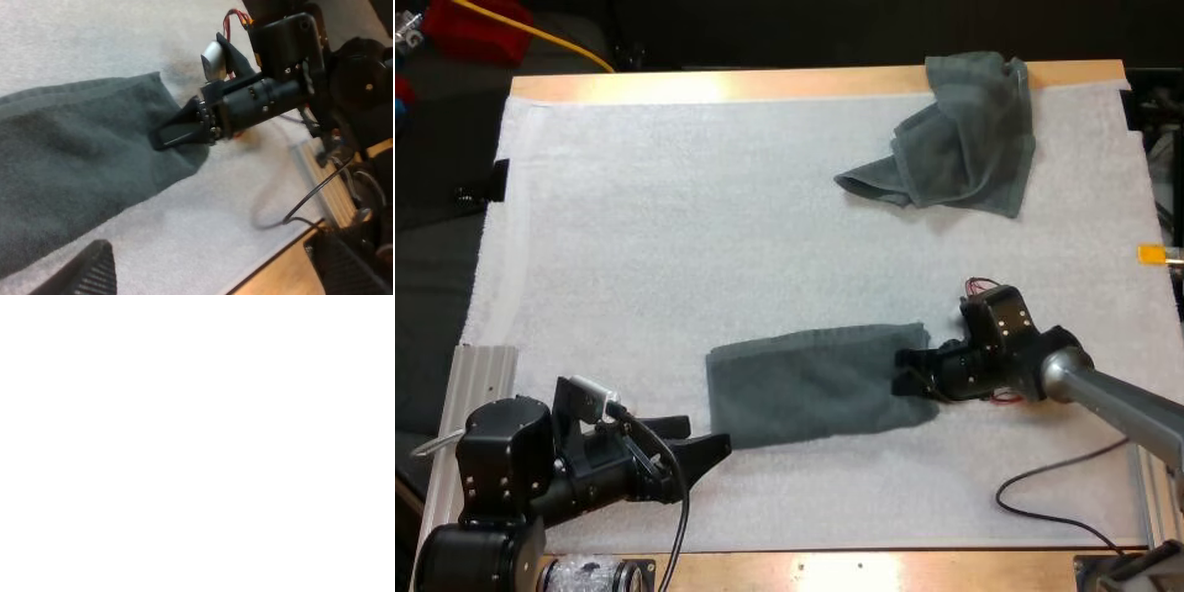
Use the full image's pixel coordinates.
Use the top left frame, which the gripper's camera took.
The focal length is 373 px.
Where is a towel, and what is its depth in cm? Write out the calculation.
Position in the image: (74, 166)
Edge pixels: (35, 88), (107, 218)
Size in pixels = √((107 - 35)² + (218 - 88)²) = 149 px
Real size ≈ 14.9 cm
Distance from the camera = focal length × real size / size in pixels = 373 × 14.9 / 149 = 37.3 cm
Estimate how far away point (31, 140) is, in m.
0.353
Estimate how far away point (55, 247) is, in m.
0.330
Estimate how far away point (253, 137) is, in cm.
58.9
